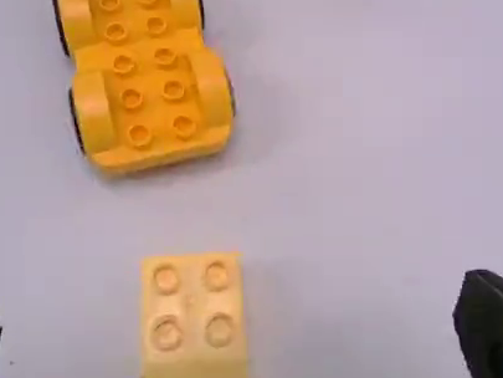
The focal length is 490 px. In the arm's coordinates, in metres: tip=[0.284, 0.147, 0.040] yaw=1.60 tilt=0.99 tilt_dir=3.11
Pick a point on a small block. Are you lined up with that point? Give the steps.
Small block: pixel (196, 328)
Spot straight below the gripper: (212, 337)
Offset right in the image ≈ -0.004 m
Offset up in the image ≈ 0.002 m
Image right, in the arm's axes = (cos(yaw), sin(yaw)) = (cos(1.60), sin(1.60)) = (-0.029, 1.000)
Image up, in the arm's axes = (-sin(yaw), cos(yaw)) = (-1.000, -0.029)
Move = offset right · image right + offset up · image up = -0.004 · (-0.029, 1.000) + 0.002 · (-1.000, -0.029) = (-0.002, -0.004) m
Target = tip + move = (0.284, 0.147) + (-0.002, -0.004) = (0.282, 0.143) m
Length of the move = √((-0.002)² + (-0.004)²) = 0.004 m
Lined up (within 0.02 m)? 0.004 < 0.02, so yes
